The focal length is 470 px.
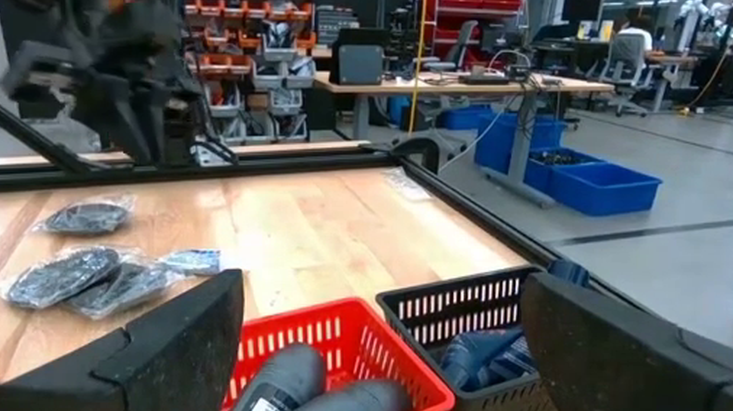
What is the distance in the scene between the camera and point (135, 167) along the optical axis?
0.680 m

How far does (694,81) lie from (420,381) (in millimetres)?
6815

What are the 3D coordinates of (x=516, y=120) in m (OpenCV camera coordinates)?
(0.998, -0.569, 3.202)

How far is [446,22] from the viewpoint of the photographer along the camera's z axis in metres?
4.626

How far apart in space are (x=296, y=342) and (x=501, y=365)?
0.471ft

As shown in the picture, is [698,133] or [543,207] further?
[698,133]

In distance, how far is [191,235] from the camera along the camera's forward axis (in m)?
0.527

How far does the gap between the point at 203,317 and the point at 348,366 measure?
0.266m

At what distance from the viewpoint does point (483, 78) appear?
9.026ft

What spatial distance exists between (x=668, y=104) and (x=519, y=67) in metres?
3.985

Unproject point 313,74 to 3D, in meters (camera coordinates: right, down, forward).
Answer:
(-0.267, -0.654, 2.316)

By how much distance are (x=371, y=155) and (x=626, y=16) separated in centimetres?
557.1

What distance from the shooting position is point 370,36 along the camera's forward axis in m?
2.275

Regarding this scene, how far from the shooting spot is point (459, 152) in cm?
377.4

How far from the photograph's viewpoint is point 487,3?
15.508ft

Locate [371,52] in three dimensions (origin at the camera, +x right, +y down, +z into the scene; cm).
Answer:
(2.1, -74.8, 229.2)

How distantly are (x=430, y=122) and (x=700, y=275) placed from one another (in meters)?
2.318

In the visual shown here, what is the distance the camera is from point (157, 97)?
42.8 cm

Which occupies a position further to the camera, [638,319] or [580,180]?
[580,180]

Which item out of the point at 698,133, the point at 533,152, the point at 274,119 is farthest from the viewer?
the point at 698,133

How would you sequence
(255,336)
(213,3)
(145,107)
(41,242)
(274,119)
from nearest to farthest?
1. (255,336)
2. (145,107)
3. (41,242)
4. (213,3)
5. (274,119)

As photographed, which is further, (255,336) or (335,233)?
(335,233)

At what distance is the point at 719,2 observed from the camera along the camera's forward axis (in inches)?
207.26
